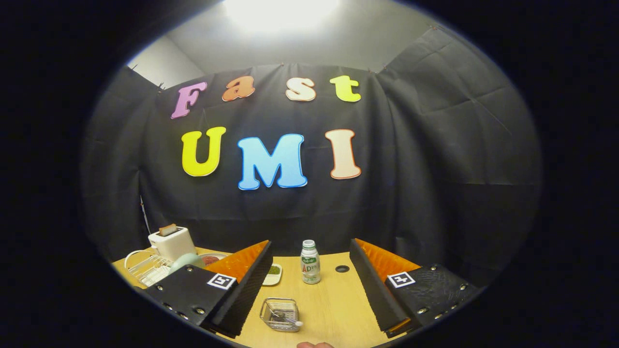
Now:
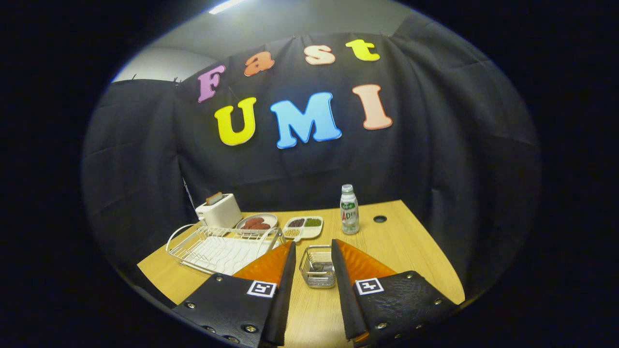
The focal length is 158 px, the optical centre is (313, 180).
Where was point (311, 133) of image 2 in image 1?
[276, 177]
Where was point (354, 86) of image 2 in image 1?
[328, 129]
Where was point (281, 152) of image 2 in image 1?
[242, 193]
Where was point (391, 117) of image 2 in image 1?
[361, 166]
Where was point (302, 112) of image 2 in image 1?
[270, 153]
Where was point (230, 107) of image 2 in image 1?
[198, 133]
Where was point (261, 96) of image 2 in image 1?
[232, 127]
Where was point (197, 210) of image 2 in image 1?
[150, 237]
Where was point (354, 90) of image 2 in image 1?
[327, 134]
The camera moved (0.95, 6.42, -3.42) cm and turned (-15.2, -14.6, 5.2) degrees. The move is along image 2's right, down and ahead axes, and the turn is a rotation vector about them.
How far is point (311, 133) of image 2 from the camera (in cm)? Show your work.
In image 1: (276, 177)
Lens distortion: too large to triangulate
Depth by eye ≈ 77.5 cm
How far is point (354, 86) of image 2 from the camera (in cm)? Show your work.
In image 1: (328, 129)
Lens distortion: too large to triangulate
Depth by eye ≈ 68.2 cm
